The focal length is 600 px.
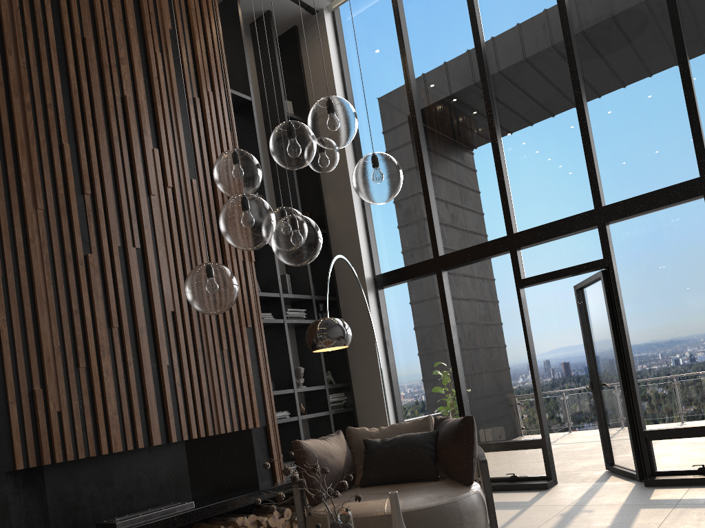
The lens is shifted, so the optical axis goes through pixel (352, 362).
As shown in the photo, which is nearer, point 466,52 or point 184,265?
point 184,265

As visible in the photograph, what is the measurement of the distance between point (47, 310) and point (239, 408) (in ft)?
6.02

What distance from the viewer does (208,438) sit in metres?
5.55

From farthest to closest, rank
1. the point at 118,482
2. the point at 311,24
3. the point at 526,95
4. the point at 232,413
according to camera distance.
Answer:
the point at 311,24
the point at 526,95
the point at 232,413
the point at 118,482

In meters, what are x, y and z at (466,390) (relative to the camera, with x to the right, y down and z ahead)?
(1.23, 0.31, 6.50)

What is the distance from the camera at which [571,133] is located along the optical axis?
5.70 metres

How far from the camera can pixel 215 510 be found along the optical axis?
4911 millimetres

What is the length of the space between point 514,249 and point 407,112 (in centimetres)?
212

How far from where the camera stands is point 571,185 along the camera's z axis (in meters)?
5.73

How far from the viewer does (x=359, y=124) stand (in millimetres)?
7210

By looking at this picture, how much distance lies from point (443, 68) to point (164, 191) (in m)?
3.36

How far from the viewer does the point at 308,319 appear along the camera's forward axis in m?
6.83

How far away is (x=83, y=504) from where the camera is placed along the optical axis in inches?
185

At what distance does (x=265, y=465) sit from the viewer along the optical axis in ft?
9.48

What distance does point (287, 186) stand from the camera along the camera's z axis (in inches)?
273

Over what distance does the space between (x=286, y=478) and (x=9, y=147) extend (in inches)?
142

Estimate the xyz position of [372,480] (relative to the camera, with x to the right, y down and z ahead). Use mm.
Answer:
(157, 954, 4826)

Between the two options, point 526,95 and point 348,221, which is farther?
point 348,221

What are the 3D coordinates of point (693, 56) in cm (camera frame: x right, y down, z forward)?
(287, -258, 507)

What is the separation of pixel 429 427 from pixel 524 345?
162cm

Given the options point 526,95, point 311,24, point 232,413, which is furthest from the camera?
point 311,24

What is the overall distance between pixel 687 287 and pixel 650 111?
1.58 m
